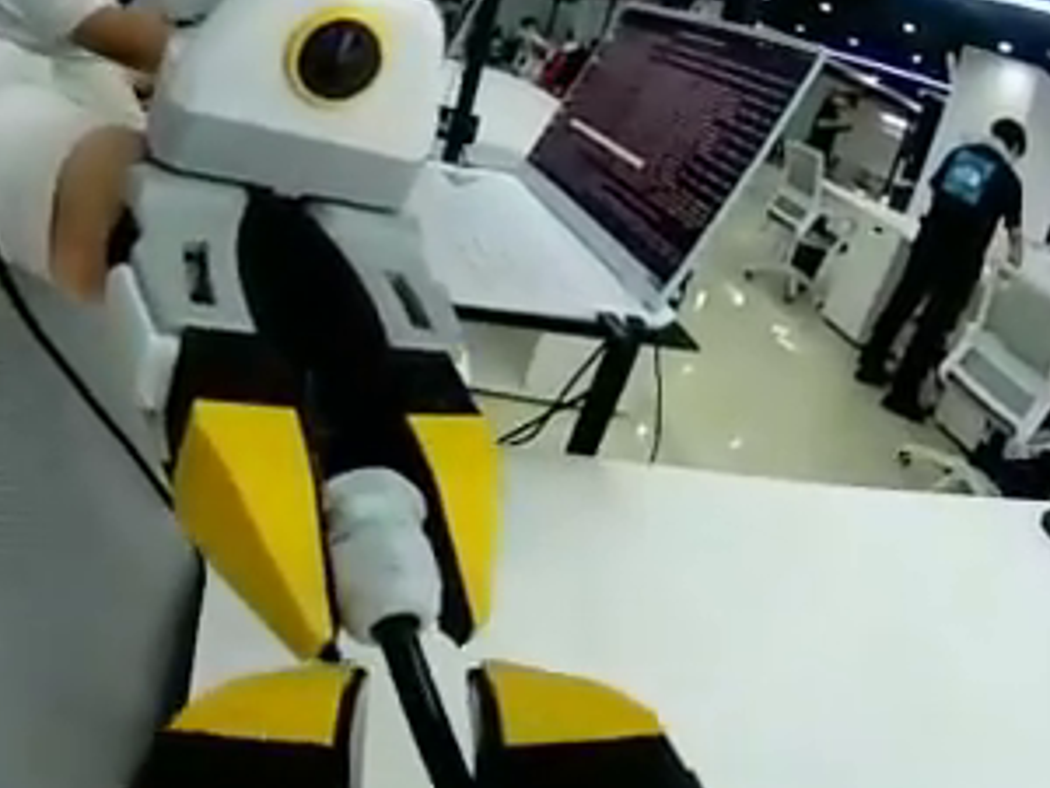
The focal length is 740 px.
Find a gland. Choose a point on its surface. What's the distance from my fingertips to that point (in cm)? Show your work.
Where the fingertips would meet: pixel (455, 677), depth ≈ 12.5 cm
Gland: pixel (376, 527), depth ≈ 13.1 cm
Forward = object depth - fingertip depth = 13.1 - 12.5 = 0.6 cm
Right of the fingertips ≈ -1.4 cm
Down from the fingertips ≈ -2.8 cm
Total distance = sqrt(forward^2 + right^2 + down^2) = sqrt(0.6^2 + (-1.4)^2 + (-2.8)^2) = 3.2 cm
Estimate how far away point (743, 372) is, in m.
2.901
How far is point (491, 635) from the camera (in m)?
0.427
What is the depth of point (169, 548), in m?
0.393
